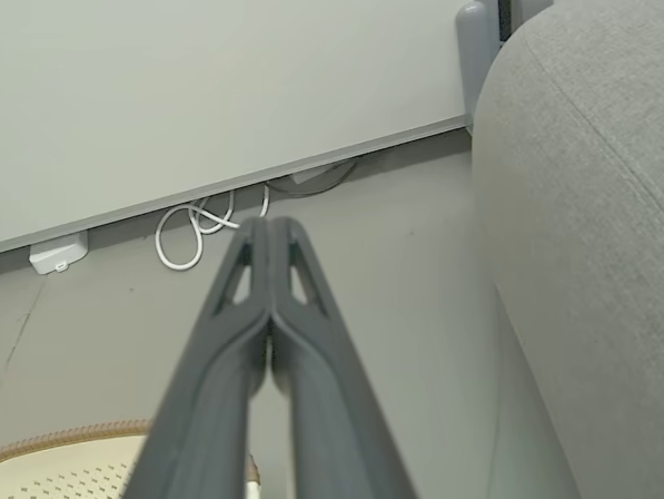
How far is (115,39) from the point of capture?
648mm

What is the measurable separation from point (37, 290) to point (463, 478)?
709mm

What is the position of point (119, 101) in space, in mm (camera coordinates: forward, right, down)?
(707, -293, -202)

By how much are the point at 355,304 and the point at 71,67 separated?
48.1 cm

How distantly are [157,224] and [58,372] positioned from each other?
29.3 centimetres

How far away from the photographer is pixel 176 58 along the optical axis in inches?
26.61

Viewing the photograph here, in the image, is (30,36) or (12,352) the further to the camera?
(12,352)

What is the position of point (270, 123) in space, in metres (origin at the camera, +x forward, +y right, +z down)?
(0.762, -0.089, -0.181)

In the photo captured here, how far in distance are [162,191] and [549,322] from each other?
2.031 feet

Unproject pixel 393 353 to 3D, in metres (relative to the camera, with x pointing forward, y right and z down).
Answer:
(0.643, 0.067, 0.118)

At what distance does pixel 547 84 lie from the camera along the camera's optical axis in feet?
1.212

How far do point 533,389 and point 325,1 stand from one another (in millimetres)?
498

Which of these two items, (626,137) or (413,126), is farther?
(413,126)

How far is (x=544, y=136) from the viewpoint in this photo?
354 mm

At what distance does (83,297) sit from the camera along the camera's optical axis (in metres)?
0.825

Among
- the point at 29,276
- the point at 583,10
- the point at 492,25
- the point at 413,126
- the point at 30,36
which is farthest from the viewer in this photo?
the point at 29,276

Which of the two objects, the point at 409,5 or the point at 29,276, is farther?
the point at 29,276

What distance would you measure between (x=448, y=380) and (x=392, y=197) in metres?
0.312

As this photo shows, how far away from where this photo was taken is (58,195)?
80.0 cm

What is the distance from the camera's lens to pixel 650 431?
0.258 m

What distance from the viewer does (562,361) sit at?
1.173ft

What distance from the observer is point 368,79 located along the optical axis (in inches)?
28.98

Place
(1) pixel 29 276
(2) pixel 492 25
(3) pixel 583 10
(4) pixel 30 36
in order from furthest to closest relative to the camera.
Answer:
(1) pixel 29 276
(2) pixel 492 25
(4) pixel 30 36
(3) pixel 583 10
